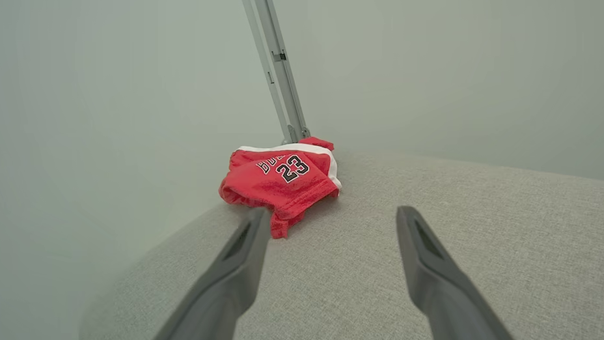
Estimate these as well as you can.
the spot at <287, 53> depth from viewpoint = 108.3cm
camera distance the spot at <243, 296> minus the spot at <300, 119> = -111.6cm
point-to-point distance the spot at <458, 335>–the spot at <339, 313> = 22.9cm
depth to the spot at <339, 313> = 27.4cm
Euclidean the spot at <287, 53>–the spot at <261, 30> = 12.9cm
